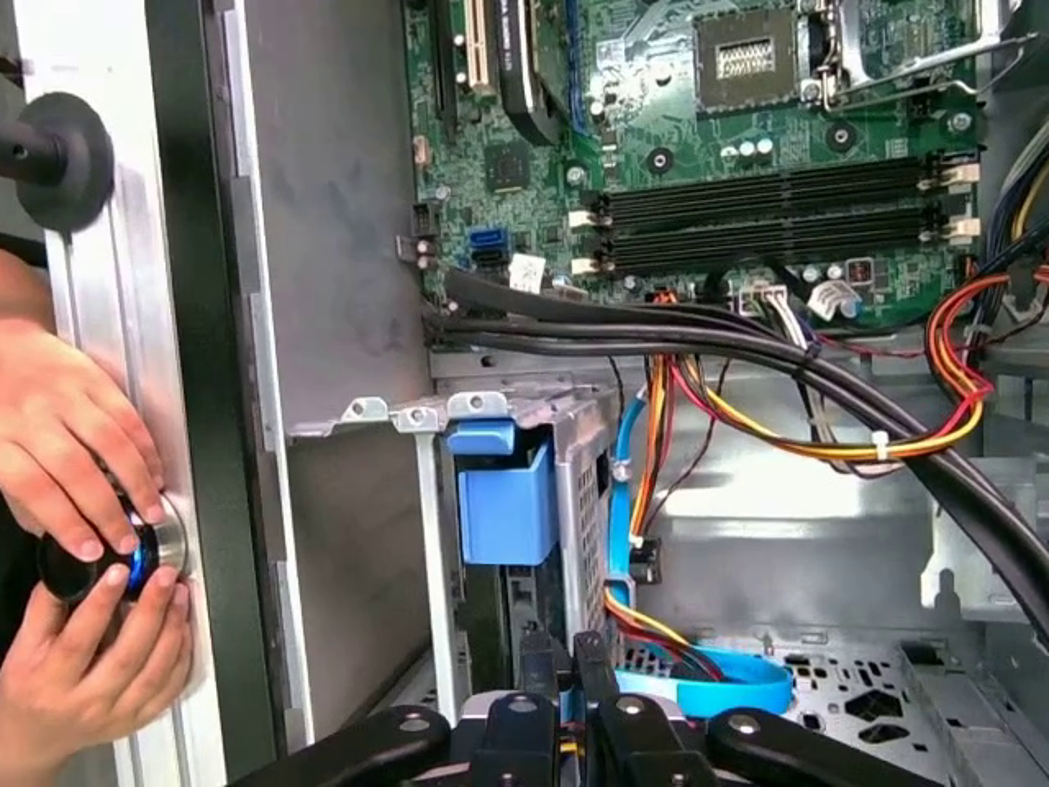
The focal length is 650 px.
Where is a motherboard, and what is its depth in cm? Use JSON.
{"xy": [617, 151], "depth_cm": 29.5}
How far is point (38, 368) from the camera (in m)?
0.384
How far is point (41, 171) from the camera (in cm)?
38.5
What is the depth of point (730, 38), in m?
0.276
